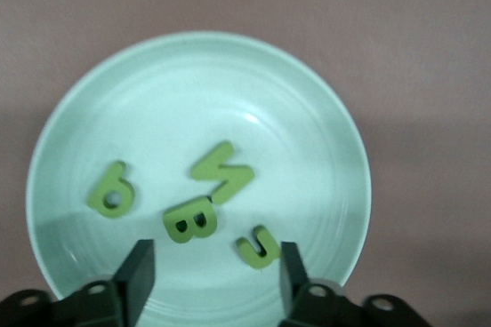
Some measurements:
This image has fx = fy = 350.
I need the approach-axis distance from the fingertips to the plate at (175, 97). I need it in centimeters. Answer in JSON. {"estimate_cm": 4.9}
Approach-axis distance from fingertips to the small green letter at (112, 197), please. I need it in centimeters. Answer in JSON. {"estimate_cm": 4.6}
What's the lateral misalignment of the small green letter at (112, 197) relative to the jaws, in centimeters? Answer in JSON. Positive means right. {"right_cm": -6.6}
From the wrist cam's point of view, where is the plate relative to the gripper's aim, horizontally and vertically, in centimeters? Answer in JSON. Use signs: + is right and down. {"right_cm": -2.7, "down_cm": -8.2}
